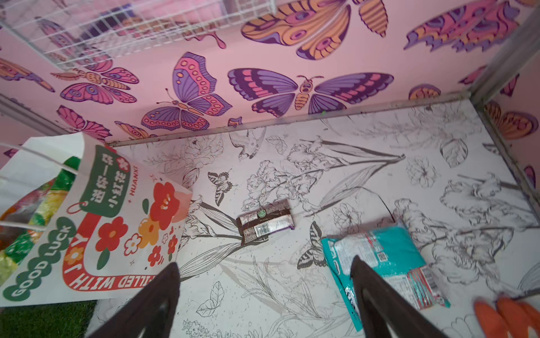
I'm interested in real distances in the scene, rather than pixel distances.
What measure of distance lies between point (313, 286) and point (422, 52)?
1.587 feet

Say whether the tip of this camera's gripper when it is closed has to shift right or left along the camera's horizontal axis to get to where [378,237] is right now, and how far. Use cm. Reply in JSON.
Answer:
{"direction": "right", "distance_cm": 19.9}

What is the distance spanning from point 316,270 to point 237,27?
455 millimetres

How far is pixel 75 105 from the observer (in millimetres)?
544

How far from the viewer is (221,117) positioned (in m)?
0.564

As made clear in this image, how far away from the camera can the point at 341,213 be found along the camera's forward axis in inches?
15.45

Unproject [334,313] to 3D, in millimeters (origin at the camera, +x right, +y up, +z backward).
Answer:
(120, -239, -328)

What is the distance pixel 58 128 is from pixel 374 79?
0.953m

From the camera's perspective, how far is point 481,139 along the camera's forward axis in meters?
0.388

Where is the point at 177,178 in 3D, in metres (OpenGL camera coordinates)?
(-0.245, -0.036, -0.532)

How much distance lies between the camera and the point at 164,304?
81 millimetres

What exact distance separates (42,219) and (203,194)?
291 mm

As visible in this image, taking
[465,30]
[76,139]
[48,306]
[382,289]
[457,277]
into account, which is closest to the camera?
[382,289]

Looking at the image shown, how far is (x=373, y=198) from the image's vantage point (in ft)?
1.281

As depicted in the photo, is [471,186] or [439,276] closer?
[439,276]

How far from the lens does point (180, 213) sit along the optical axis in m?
0.444

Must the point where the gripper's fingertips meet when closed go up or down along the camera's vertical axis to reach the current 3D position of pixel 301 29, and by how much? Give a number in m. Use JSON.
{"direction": "up", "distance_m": 0.289}

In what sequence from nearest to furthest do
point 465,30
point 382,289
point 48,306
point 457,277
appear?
point 382,289
point 457,277
point 465,30
point 48,306

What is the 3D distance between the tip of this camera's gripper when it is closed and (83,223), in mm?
269

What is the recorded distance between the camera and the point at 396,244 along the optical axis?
31.7 cm

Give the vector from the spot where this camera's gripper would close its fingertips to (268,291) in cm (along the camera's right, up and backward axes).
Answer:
(0.8, -17.6, -27.0)

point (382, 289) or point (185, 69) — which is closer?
point (382, 289)

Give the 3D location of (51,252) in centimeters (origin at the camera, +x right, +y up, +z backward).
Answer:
(-23.9, -9.3, -21.3)

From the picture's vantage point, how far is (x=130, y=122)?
0.600 meters

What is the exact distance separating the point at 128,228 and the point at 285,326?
0.306m

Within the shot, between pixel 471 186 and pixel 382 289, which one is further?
pixel 471 186

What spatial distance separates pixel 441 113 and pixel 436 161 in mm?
119
